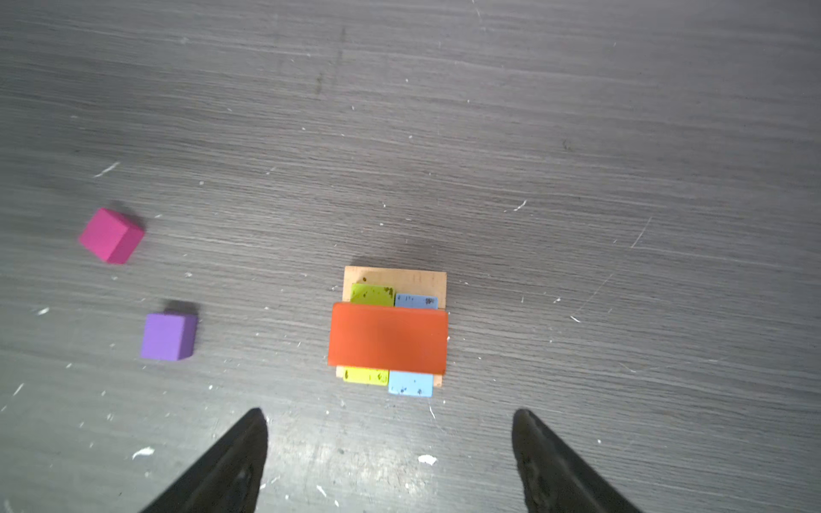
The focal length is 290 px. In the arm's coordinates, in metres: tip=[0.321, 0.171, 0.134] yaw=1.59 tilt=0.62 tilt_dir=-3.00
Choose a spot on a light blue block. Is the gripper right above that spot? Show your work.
Light blue block: pixel (406, 383)
Where the gripper would land: (407, 355)
Error right in the image ≈ 0.001 m
Error up in the image ≈ -0.012 m
Image right, in the arm's axes = (cos(yaw), sin(yaw)) = (cos(1.59), sin(1.59)) = (-0.019, 1.000)
Image up, in the arm's axes = (-sin(yaw), cos(yaw)) = (-1.000, -0.019)
Move = error right · image right + error up · image up = 0.001 · (-0.019, 1.000) + (-0.012) · (-1.000, -0.019) = (0.012, 0.001) m
New position = tip + move = (0.321, 0.171) + (0.012, 0.001) = (0.333, 0.172) m
Length of the move = √(0.012² + 0.001²) = 0.012 m
Lined up (within 0.02 m)? 0.012 < 0.02, so yes
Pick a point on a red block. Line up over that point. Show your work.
Red block: pixel (112, 236)
Where the gripper would land: (407, 355)
Error right in the image ≈ -0.227 m
Error up in the image ≈ 0.086 m
Image right, in the arm's axes = (cos(yaw), sin(yaw)) = (cos(1.59), sin(1.59)) = (-0.019, 1.000)
Image up, in the arm's axes = (-sin(yaw), cos(yaw)) = (-1.000, -0.019)
Move = error right · image right + error up · image up = -0.227 · (-0.019, 1.000) + 0.086 · (-1.000, -0.019) = (-0.082, -0.229) m
New position = tip + move = (0.321, 0.171) + (-0.082, -0.229) = (0.239, -0.058) m
Length of the move = √((-0.082)² + (-0.229)²) = 0.243 m
Lined up to begin with (within 0.02 m)? 0.243 ≥ 0.02, so no
